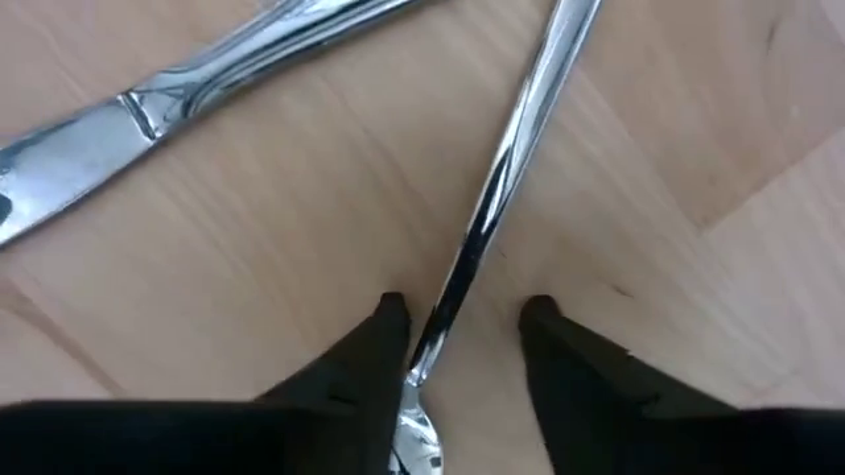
Zoomed in at the bottom of this image and scrolling up, which of the handle seen at <441, 325> or the table knife seen at <132, 112> comes into view first?
A. the handle
B. the table knife
A
If the image is given a quarter turn clockwise, would the handle seen at <441, 325> end up below or above the table knife seen at <132, 112>?
A. above
B. below
B
Nudging the table knife seen at <132, 112> so it sits nearer the image's vertical centre line means moving it which way, left or right?
A. right
B. left
A
